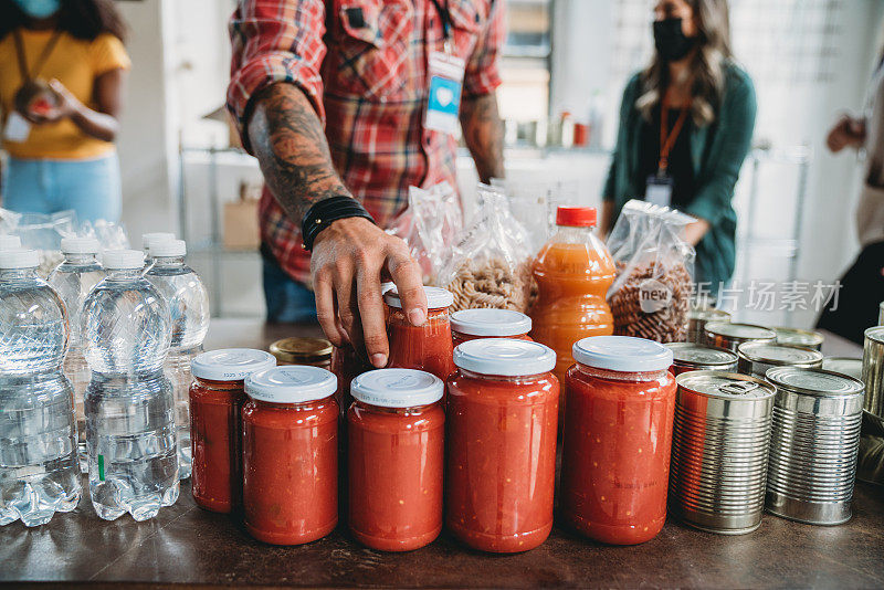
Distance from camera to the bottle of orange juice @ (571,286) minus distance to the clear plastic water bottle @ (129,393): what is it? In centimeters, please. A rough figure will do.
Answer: Around 11 centimetres deeper.
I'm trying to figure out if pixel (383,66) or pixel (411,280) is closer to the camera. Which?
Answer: Closer: pixel (411,280)
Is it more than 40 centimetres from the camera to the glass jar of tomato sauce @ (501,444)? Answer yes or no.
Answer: yes
